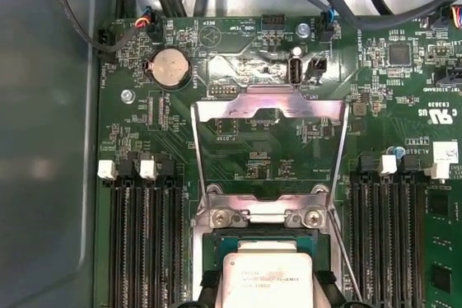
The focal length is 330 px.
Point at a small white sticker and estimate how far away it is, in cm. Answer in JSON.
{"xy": [445, 150], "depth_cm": 17.0}
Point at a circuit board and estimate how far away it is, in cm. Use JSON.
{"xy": [423, 88], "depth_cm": 17.3}
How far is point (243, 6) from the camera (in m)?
0.193
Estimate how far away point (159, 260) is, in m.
0.168
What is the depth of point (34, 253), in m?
0.128
